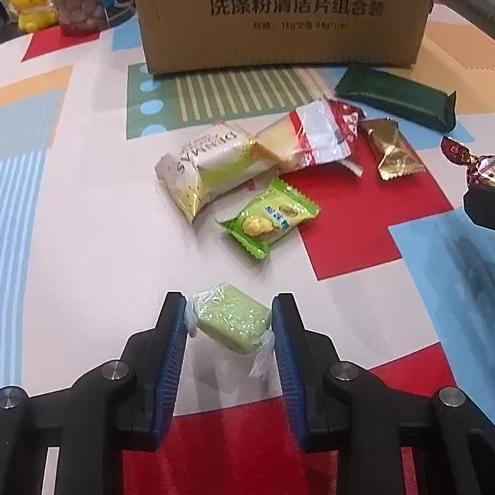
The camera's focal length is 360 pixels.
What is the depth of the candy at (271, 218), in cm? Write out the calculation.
Physical size ≈ 2.3 cm
Edges: (254, 198), (284, 234)
Apparent size = √((284 - 254)² + (234 - 198)²) = 47 px
Distance from the camera = focal length × physical size / apparent size = 360 × 2.3 / 47 = 17.6 cm
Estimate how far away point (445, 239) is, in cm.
17.1
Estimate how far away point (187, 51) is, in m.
0.252
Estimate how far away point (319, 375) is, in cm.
7.7
